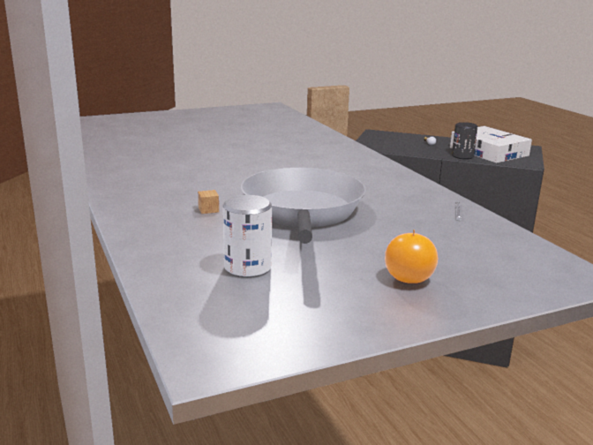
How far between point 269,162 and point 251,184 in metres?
0.256

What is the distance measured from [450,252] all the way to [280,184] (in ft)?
1.320

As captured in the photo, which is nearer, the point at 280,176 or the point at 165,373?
the point at 165,373

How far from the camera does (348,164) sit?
5.034 ft

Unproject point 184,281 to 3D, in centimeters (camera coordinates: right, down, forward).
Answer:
(-16.8, 8.8, 97.4)

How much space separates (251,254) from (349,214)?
302 millimetres

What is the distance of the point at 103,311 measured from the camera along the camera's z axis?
8.746 ft

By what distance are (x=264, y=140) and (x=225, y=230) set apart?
77.0 cm

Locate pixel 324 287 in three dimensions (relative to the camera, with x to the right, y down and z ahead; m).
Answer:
(0.041, 0.096, 0.968)

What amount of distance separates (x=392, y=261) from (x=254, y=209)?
0.217 m

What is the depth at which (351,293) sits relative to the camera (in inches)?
37.48

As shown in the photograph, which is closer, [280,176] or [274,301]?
[274,301]

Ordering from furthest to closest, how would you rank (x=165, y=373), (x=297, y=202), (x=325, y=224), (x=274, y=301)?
(x=297, y=202)
(x=325, y=224)
(x=274, y=301)
(x=165, y=373)

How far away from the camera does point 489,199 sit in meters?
2.167

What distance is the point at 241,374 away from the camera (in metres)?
0.762

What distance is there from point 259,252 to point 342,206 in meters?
0.242

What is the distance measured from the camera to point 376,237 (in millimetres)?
1141

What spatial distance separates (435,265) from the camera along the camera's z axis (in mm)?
965

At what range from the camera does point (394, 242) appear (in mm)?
970

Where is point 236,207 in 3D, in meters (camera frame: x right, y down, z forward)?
(-0.088, -0.023, 0.960)

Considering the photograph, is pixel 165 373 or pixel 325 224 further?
pixel 325 224

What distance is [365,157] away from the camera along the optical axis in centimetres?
159.1

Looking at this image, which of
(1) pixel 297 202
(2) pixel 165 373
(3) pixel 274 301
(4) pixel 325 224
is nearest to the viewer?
(2) pixel 165 373
